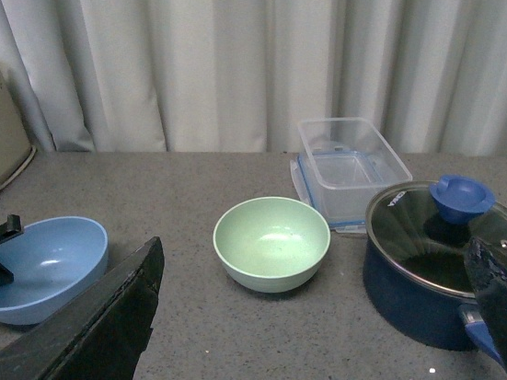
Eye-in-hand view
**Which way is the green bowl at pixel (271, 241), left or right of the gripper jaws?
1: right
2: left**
2

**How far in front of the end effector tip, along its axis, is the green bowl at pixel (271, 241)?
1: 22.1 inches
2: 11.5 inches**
2

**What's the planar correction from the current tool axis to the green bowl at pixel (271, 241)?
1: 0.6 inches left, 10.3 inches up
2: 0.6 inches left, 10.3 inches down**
2

